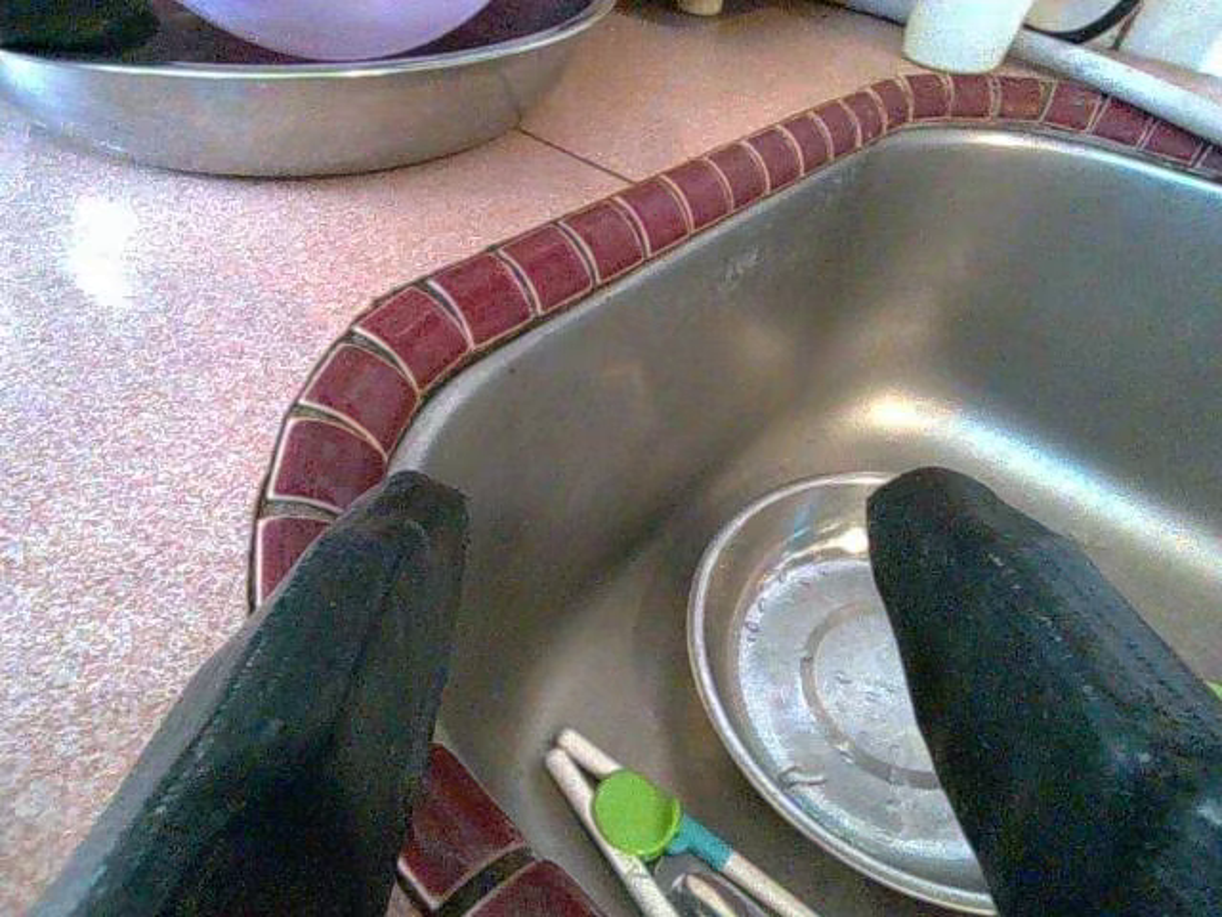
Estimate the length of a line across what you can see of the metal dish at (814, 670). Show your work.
Actual span ≈ 12.9 cm
Endpoints: (771, 496), (864, 872)
Apparent span = √((864 - 771)² + (872 - 496)²) = 387 px
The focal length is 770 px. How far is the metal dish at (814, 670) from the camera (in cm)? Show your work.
Distance = focal length × actual span / apparent span = 770 × 12.9 / 387 = 25.7 cm
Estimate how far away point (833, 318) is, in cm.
29.2
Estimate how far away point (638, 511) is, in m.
0.257
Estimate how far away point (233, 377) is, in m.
0.138
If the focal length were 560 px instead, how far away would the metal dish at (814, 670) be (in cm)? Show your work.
Distance = focal length × actual span / apparent span = 560 × 12.9 / 387 = 18.7 cm
